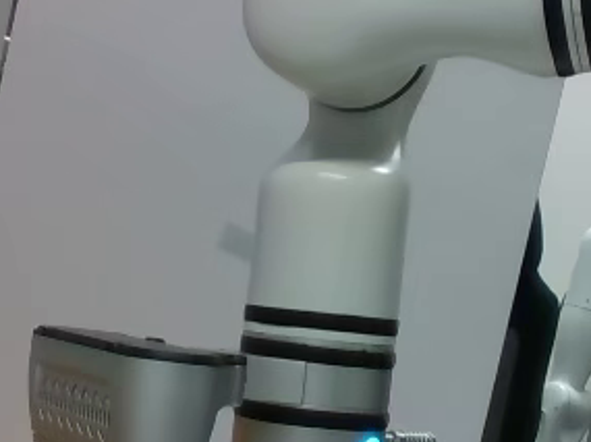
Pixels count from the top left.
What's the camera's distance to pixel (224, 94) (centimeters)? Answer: The depth is 90.9 cm.
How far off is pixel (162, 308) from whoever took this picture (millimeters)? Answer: It's about 911 mm away.
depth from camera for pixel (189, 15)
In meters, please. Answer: 0.912 m from the camera.
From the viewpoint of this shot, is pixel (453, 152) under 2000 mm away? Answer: yes
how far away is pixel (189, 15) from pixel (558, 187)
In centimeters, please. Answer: 187.9 cm or so.
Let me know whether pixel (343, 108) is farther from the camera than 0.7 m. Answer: no
